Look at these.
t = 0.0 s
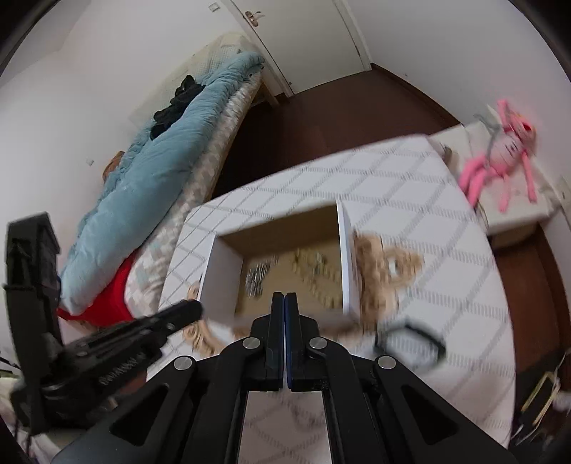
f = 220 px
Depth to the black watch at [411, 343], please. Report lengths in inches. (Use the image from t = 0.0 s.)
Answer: 7.0 inches
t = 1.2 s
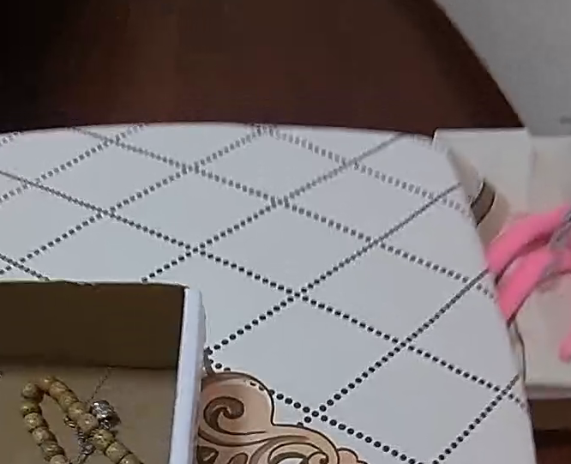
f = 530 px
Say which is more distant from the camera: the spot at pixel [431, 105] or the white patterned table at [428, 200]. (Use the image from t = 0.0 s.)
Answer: The spot at pixel [431, 105]
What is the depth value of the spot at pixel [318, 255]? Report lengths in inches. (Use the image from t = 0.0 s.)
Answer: 11.1 inches
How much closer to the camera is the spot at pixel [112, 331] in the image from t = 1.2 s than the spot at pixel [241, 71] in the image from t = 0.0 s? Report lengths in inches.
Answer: 36.1 inches
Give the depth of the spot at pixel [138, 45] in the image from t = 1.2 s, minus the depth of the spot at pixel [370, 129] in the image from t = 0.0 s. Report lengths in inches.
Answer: 7.6 inches
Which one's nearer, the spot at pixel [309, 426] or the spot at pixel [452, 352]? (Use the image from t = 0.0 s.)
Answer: The spot at pixel [452, 352]
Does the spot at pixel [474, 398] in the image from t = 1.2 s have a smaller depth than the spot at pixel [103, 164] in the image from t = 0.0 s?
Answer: Yes
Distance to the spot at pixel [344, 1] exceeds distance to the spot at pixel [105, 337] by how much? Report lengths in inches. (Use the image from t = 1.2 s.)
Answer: 50.9 inches
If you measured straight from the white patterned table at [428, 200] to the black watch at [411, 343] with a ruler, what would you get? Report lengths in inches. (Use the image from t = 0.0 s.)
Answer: 7.2 inches
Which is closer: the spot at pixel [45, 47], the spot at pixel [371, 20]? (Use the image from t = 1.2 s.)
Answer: The spot at pixel [45, 47]
